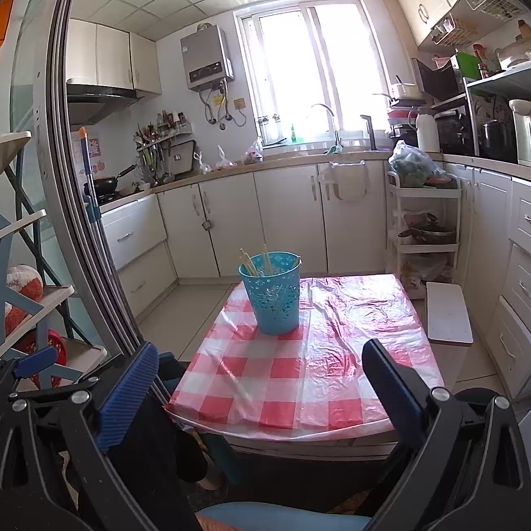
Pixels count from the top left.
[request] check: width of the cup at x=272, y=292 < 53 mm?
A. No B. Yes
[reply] A
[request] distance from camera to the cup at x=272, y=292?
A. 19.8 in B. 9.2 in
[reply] A
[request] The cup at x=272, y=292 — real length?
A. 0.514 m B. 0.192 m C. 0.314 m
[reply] B
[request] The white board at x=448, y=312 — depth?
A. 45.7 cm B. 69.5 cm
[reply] B
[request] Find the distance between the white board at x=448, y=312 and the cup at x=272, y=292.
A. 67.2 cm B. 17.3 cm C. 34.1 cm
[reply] A
